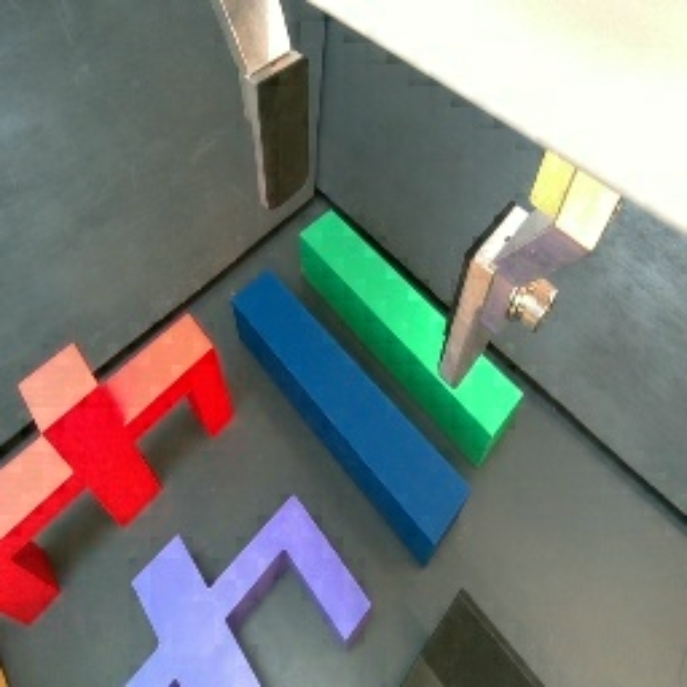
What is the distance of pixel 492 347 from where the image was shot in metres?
0.352

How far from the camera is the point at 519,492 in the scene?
0.966ft

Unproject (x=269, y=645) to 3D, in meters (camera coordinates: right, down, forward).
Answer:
(-0.039, 0.134, 0.250)

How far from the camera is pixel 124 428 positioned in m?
0.241

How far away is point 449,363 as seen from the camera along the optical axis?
14.1 cm

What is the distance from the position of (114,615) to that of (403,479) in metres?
0.190

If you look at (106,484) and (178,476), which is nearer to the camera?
(106,484)

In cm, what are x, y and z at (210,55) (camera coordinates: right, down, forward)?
(-10.9, -19.2, 36.6)

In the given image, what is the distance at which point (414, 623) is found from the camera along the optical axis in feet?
0.840

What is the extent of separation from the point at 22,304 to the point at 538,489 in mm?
384

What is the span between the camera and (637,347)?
0.292m

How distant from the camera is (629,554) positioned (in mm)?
275

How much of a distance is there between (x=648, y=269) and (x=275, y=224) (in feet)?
1.001

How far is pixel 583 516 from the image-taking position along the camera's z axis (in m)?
0.286

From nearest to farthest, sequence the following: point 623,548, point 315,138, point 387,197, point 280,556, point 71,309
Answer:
point 280,556, point 623,548, point 71,309, point 387,197, point 315,138

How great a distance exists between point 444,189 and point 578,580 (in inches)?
9.68

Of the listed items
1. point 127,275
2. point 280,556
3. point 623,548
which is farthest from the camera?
point 127,275

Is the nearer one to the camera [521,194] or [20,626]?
[20,626]

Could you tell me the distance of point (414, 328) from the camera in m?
0.315

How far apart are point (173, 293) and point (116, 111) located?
11.5 centimetres

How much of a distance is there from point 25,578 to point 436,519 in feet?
0.776

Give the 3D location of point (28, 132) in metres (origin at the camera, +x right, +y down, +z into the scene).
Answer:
(-0.221, -0.115, 0.299)

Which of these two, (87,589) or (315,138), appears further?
(315,138)
